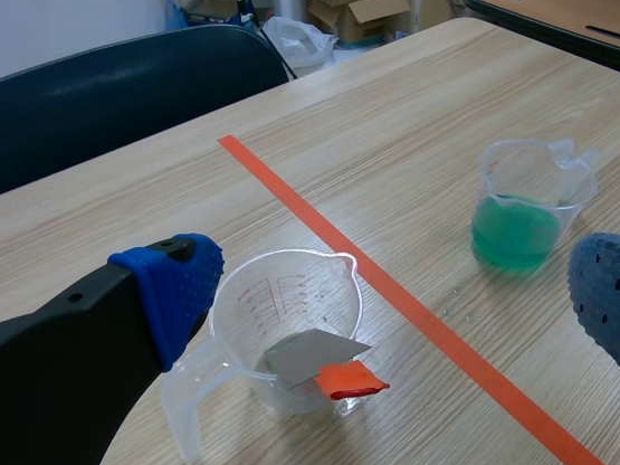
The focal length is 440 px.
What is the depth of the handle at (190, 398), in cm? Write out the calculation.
Physical size ≈ 6.3 cm
Edge pixels: (173, 435), (216, 344)
Size in pixels = √((216 − 173)² + (435 − 344)²) = 101 px
Distance from the camera = focal length × physical size ÷ size in pixels = 440 × 6.3 ÷ 101 = 27.4 cm
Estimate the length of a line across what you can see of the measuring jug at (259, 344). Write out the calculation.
Physical size ≈ 12.6 cm
Edge pixels: (165, 381), (361, 306)
Size in pixels = √((361 − 165)² + (381 − 306)²) = 210 px
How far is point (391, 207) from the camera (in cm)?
45.3
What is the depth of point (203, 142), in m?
0.533
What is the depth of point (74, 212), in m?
0.452
